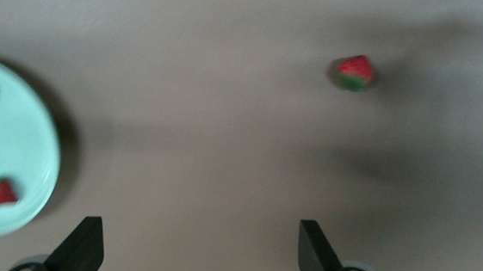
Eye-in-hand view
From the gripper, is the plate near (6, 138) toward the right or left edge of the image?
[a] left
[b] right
a
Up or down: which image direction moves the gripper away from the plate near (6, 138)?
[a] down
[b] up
a
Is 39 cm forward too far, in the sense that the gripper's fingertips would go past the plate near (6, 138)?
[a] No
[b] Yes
b
